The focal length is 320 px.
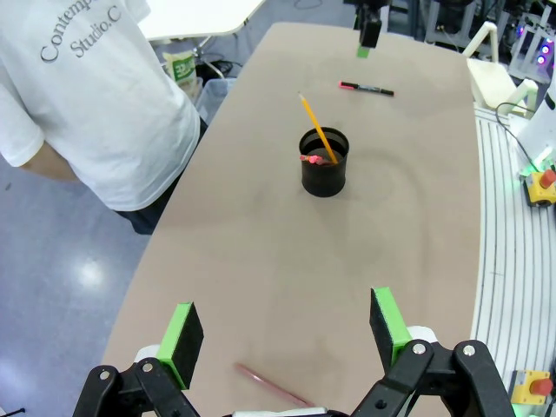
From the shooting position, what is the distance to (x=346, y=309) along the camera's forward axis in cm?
48.3

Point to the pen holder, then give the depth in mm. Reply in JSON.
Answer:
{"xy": [323, 162], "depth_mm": 494}

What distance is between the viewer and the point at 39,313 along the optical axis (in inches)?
59.27

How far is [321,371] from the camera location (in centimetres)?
44.4

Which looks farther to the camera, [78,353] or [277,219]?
[78,353]

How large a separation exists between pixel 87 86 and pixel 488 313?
0.946m

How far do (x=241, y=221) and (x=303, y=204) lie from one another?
0.117m

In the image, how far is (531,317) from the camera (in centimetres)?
53.5

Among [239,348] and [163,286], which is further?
[163,286]

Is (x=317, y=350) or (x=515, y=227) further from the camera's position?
(x=515, y=227)

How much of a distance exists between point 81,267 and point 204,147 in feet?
4.838

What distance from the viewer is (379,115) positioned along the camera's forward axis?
25.68 inches

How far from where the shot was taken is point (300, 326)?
18.88 inches

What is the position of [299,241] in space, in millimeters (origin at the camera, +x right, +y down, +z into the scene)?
(32, 43, 544)

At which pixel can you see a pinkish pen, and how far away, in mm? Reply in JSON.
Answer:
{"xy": [270, 386], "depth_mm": 436}

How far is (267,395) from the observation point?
435 mm

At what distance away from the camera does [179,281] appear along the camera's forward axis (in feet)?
1.748

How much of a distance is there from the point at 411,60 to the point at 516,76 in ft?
6.422

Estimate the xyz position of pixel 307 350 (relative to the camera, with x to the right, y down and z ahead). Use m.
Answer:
(0.041, 0.209, 0.461)
